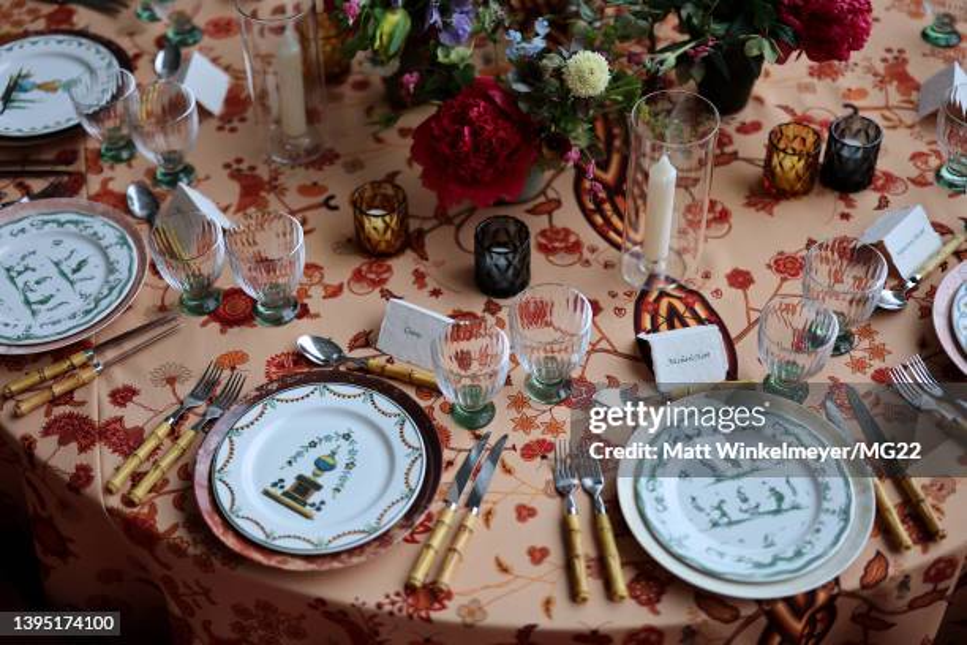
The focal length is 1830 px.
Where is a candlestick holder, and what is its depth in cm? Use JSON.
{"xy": [667, 187], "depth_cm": 221.0}
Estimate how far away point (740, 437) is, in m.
2.08
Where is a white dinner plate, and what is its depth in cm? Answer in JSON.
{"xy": [318, 468], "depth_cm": 206.1}
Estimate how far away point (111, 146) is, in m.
2.54
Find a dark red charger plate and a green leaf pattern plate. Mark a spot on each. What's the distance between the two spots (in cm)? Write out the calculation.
Dark red charger plate: pixel (334, 557), depth: about 196.9 cm
Green leaf pattern plate: pixel (746, 503), depth: about 201.2 cm
Offset in the image plane: about 45.3 cm
Depth offset = 201.2 - 196.9 = 4.3 cm
Distance = sqrt(offset in the image plane^2 + depth offset^2) = sqrt(45.3^2 + 4.3^2) = 45.5 cm
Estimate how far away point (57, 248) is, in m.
2.36
